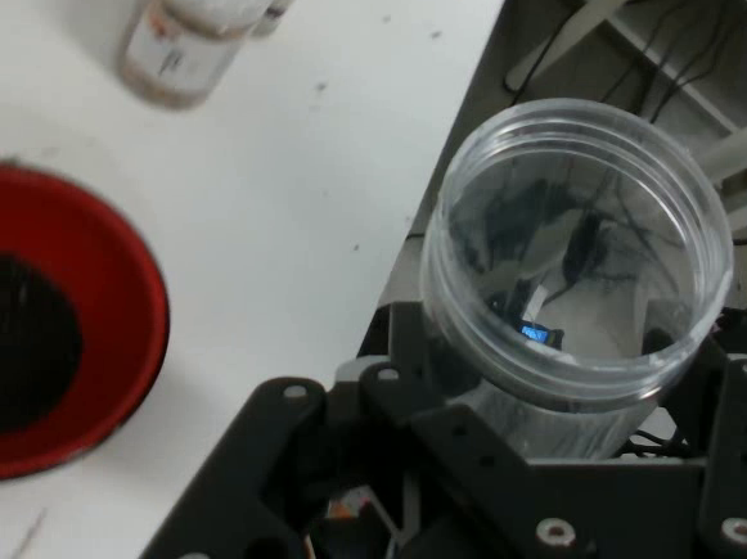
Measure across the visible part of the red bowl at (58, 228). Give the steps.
Real span ≈ 12.9 cm
Edges: (84, 190), (84, 451)
Span in pixels = 451 - 190 = 261 px
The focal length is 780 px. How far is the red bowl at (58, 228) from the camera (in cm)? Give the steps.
Depth = focal length × real span / span in pixels = 780 × 12.9 / 261 = 38.6 cm
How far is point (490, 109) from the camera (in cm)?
140.6
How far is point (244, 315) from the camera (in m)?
0.485
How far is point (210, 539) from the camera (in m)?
0.100
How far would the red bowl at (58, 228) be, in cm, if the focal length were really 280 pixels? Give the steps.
Depth = focal length × real span / span in pixels = 280 × 12.9 / 261 = 13.8 cm
